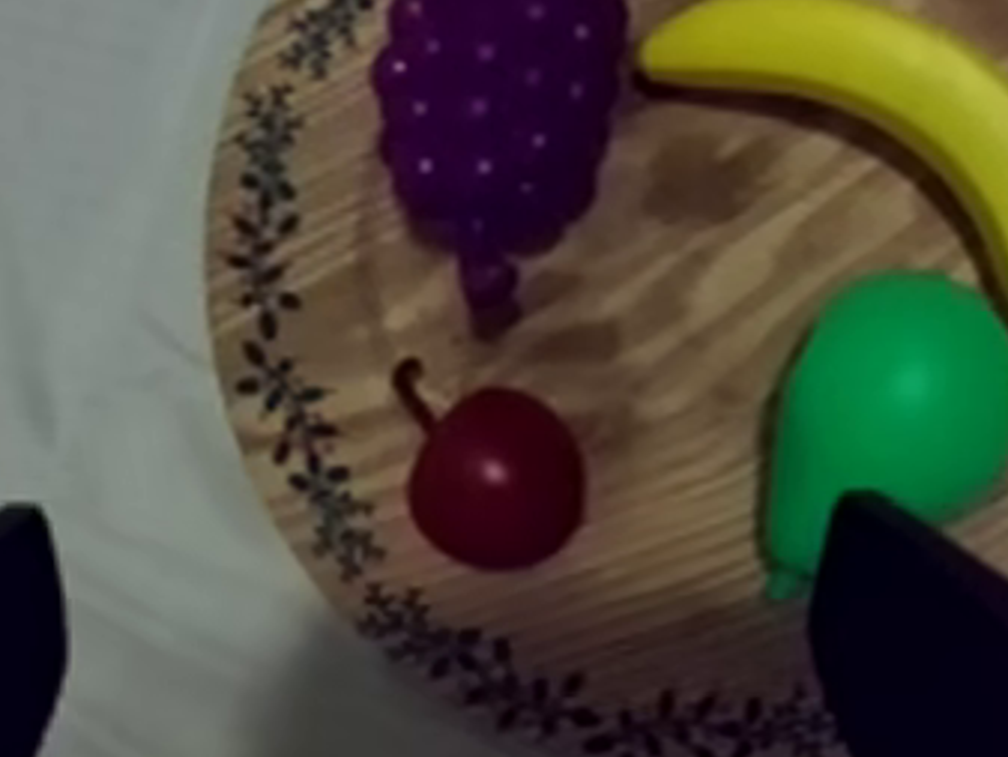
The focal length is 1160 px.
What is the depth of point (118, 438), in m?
0.397
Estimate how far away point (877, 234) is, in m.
0.322
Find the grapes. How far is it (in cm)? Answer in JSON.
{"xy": [506, 49], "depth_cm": 30.8}
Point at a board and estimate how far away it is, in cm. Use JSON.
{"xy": [728, 246], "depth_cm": 33.6}
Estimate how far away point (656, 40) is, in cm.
32.5
